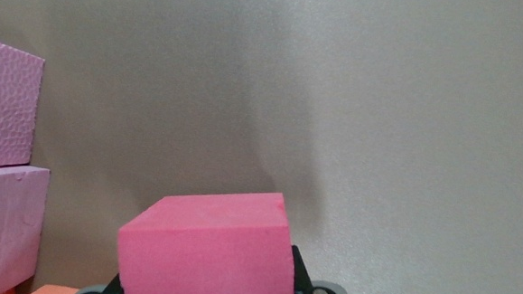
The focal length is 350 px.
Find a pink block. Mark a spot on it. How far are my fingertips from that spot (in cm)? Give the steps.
Where the fingertips would meet: at (217, 260), depth ≈ 16.4 cm
Pink block: at (205, 260), depth ≈ 10.9 cm
Ahead = object depth - fingertip depth = 10.9 - 16.4 = -5.5 cm
Right of the fingertips ≈ 0.0 cm
Down from the fingertips ≈ -2.0 cm
Total distance = √(ahead² + right² + down²) = √((-5.5)² + 0.0² + (-2.0)²) = 5.9 cm
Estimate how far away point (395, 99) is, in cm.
18.2
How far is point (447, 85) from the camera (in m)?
0.180
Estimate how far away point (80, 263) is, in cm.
19.1
